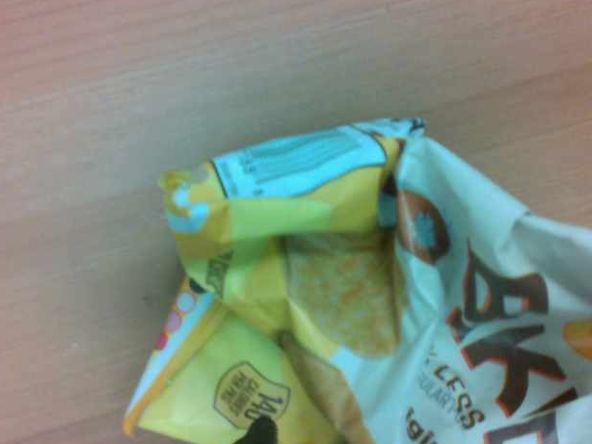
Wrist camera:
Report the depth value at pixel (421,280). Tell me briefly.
Looks like 117 mm.
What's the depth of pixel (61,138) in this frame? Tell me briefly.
Around 160 mm.
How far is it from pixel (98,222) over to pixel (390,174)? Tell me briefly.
About 86 mm apart.
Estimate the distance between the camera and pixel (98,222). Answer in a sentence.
I'd say 163 mm.
